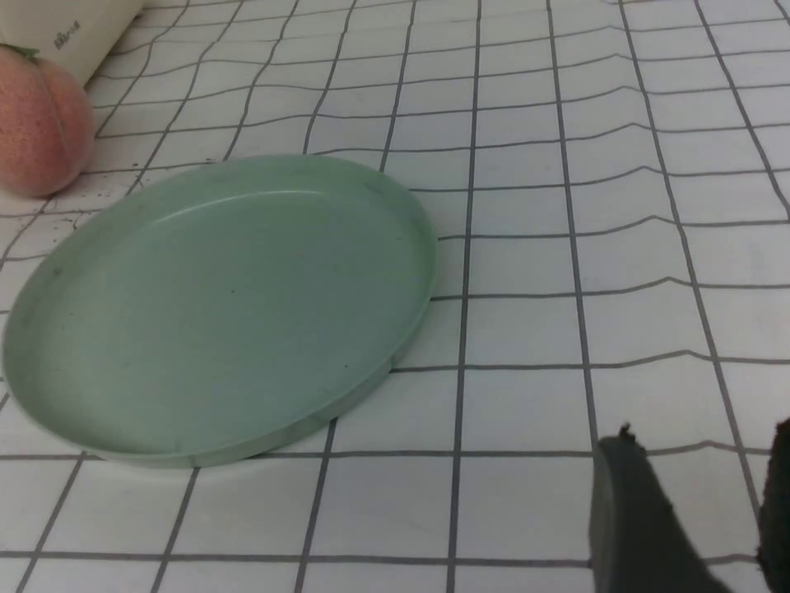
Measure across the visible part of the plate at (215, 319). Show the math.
Physical span ≈ 18.3 cm
Edge pixels: (7, 384), (436, 241)
Span in the image = √((436 − 7)² + (384 − 241)²) = 452 px
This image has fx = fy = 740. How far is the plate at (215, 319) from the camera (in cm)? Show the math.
Depth = focal length × physical span ÷ span in the image = 740 × 18.3 ÷ 452 = 30.0 cm
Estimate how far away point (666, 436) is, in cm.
25.7
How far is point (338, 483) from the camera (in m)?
0.263
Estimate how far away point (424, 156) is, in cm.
40.7
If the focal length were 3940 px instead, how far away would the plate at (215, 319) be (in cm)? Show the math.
Depth = focal length × physical span ÷ span in the image = 3940 × 18.3 ÷ 452 = 159.5 cm
